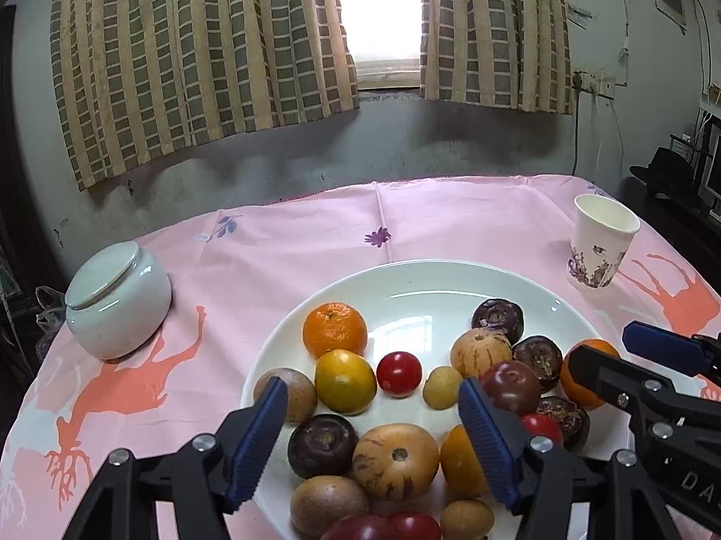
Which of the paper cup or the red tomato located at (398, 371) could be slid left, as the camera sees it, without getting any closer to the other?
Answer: The red tomato
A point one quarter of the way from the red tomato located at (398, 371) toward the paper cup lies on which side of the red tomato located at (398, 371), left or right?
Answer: Right
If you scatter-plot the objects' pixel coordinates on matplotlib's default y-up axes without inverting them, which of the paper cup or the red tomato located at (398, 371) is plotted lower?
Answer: The paper cup
